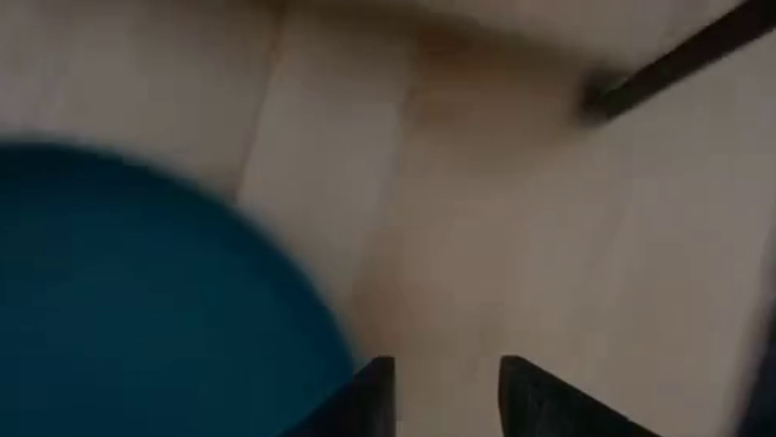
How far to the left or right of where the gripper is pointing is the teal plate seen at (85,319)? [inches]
4.5 in to the left

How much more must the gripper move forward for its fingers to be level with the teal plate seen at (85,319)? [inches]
Roughly 2.2 in

